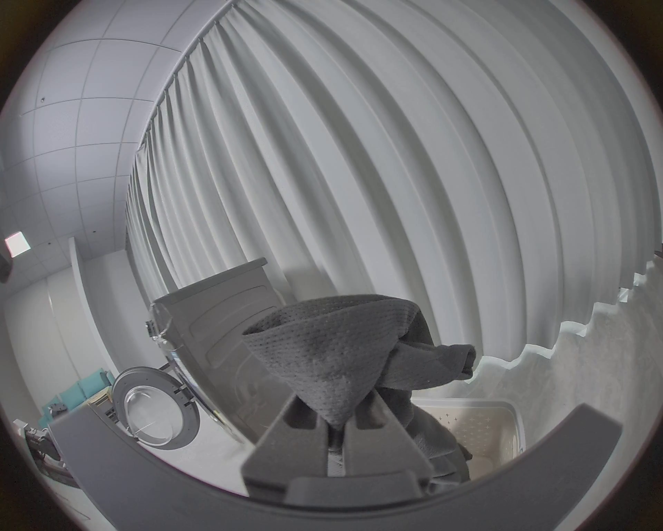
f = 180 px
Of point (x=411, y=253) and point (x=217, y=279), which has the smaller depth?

Point (x=217, y=279).

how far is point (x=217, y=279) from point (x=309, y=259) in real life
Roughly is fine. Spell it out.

Forty-three centimetres.

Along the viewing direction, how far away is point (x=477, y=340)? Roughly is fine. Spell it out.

Fifty-seven centimetres.

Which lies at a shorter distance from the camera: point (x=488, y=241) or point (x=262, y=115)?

Point (x=488, y=241).

